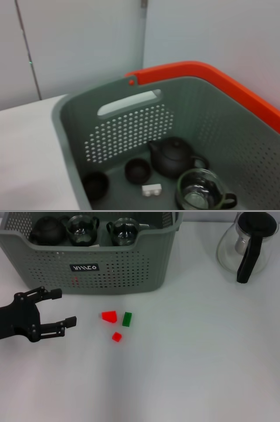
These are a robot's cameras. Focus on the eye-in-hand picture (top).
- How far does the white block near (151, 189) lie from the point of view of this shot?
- 17.6 inches
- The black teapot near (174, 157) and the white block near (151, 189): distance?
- 2.6 inches
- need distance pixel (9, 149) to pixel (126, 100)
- 10.2 inches
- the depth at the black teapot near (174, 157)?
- 18.1 inches
